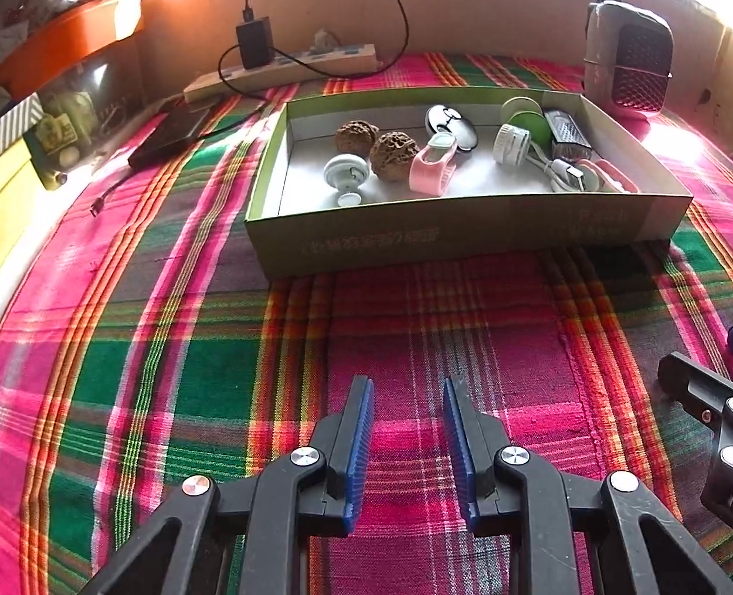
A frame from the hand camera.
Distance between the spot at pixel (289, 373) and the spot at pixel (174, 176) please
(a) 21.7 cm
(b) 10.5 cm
a
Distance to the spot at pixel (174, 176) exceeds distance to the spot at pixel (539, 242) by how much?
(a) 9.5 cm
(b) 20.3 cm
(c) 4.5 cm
a
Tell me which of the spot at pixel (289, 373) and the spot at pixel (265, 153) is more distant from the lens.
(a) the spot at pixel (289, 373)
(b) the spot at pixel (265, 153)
b
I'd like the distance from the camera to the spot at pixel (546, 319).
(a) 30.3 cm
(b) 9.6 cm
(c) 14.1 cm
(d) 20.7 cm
c
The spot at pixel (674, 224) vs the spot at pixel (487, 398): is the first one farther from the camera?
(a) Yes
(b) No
a
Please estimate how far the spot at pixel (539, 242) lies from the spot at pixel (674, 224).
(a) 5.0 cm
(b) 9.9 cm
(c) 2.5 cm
b
